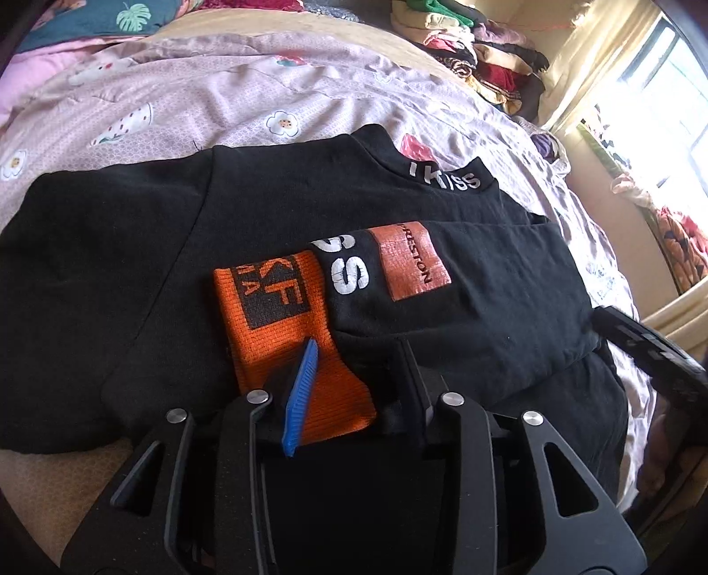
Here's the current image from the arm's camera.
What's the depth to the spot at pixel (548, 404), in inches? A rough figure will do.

6 in.

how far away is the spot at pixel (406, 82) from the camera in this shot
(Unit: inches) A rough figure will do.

15 in.

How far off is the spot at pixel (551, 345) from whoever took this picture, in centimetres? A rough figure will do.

17 cm.

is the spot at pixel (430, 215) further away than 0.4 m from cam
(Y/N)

N.

